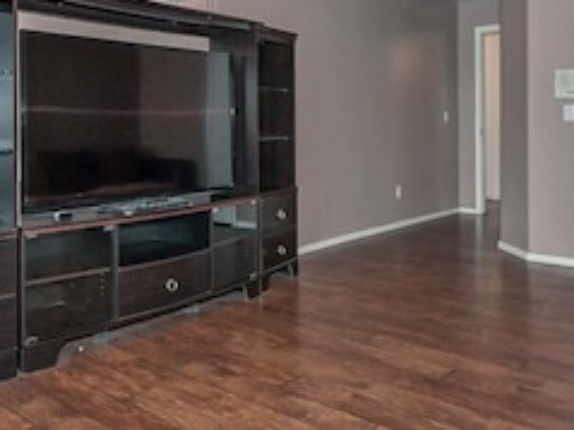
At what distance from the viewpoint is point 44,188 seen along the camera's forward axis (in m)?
2.95

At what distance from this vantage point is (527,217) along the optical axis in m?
4.96

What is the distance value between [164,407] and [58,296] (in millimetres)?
847

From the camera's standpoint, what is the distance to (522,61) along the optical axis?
4810 mm

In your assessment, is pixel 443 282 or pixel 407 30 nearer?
pixel 443 282

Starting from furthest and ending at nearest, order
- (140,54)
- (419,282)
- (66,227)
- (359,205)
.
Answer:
1. (359,205)
2. (419,282)
3. (140,54)
4. (66,227)

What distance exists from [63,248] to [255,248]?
1262 mm

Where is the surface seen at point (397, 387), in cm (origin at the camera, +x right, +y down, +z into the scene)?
(43, 67, 269)

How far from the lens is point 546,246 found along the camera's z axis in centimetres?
484

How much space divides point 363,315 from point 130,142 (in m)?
1.59

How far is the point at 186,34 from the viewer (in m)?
3.85

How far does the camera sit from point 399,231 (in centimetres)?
601

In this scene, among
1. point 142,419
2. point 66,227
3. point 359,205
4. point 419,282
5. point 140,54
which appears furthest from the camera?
point 359,205

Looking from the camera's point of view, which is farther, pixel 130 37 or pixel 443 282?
pixel 443 282

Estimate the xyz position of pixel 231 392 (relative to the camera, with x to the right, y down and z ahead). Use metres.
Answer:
(-0.23, 0.68, 2.63)

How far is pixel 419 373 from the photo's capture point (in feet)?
9.29

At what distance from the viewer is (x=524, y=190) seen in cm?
497

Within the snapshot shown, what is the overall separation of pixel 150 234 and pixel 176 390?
115cm

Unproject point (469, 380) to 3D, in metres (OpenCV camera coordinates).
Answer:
(0.74, 0.65, 2.77)

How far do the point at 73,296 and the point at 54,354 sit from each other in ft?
0.89

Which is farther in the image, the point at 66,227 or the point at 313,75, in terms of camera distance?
the point at 313,75

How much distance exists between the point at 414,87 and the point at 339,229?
1791 millimetres

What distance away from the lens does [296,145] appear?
190 inches
